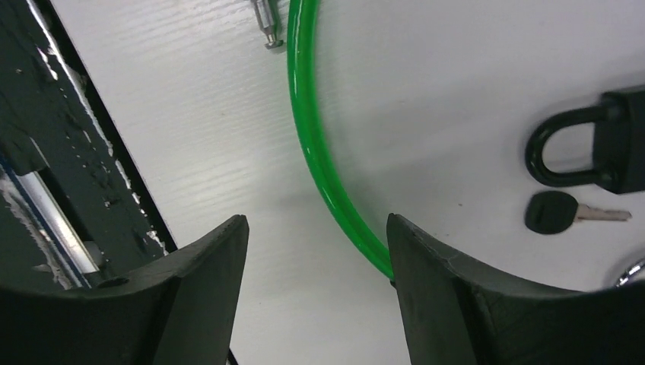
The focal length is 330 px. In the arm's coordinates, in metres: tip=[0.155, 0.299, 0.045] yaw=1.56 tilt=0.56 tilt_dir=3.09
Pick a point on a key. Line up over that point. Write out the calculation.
Key: pixel (554, 211)
Going straight down, the gripper lands at: (316, 194)
Offset right in the image ≈ 0.137 m
Offset up in the image ≈ -0.013 m
Image right, in the arm's axes = (cos(yaw), sin(yaw)) = (cos(1.56), sin(1.56)) = (0.011, 1.000)
Image up, in the arm's axes = (-sin(yaw), cos(yaw)) = (-1.000, 0.011)
Move = offset right × image right + offset up × image up = 0.137 × (0.011, 1.000) + (-0.013) × (-1.000, 0.011) = (0.015, 0.137) m
Target = tip + move = (0.155, 0.299) + (0.015, 0.137) = (0.170, 0.436) m
Distance to move = √(0.015² + 0.137²) = 0.138 m
Lined up before moving (within 0.02 m)? 0.138 ≥ 0.02, so no
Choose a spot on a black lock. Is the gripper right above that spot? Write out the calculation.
Black lock: pixel (617, 117)
Going straight down, the gripper lands at: (316, 194)
Offset right in the image ≈ 0.146 m
Offset up in the image ≈ 0.043 m
Image right, in the arm's axes = (cos(yaw), sin(yaw)) = (cos(1.56), sin(1.56)) = (0.011, 1.000)
Image up, in the arm's axes = (-sin(yaw), cos(yaw)) = (-1.000, 0.011)
Move = offset right × image right + offset up × image up = 0.146 × (0.011, 1.000) + 0.043 × (-1.000, 0.011) = (-0.041, 0.146) m
Target = tip + move = (0.155, 0.299) + (-0.041, 0.146) = (0.114, 0.445) m
Distance to move = √((-0.041)² + 0.146²) = 0.152 m
Lined up (within 0.02 m)? 0.152 ≥ 0.02, so no
